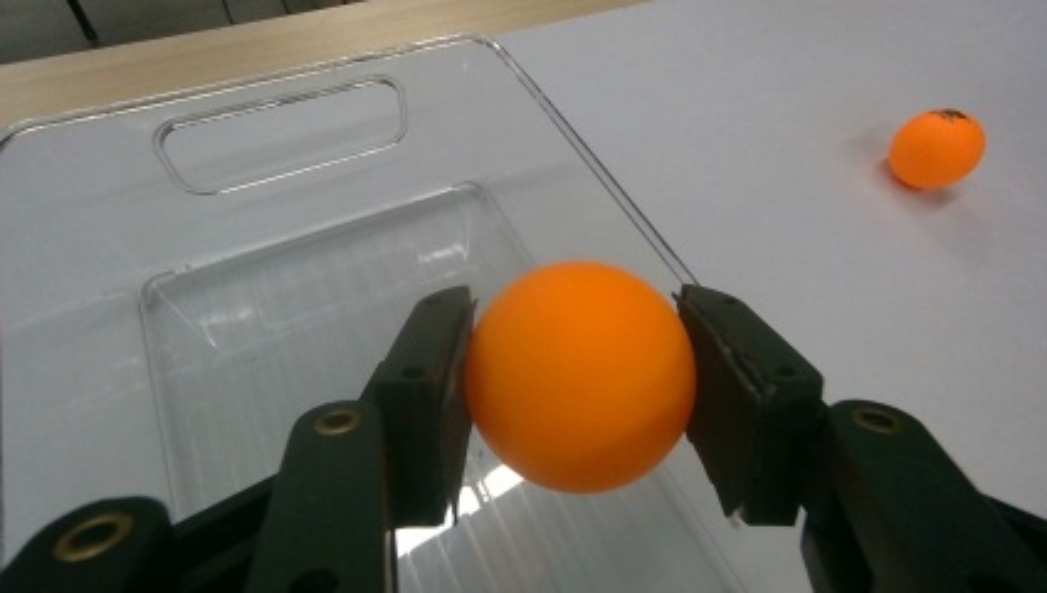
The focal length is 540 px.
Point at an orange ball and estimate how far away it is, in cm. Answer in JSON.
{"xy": [579, 359], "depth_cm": 7.0}
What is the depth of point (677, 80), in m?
0.328
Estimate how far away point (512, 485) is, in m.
0.188
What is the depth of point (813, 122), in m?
0.318
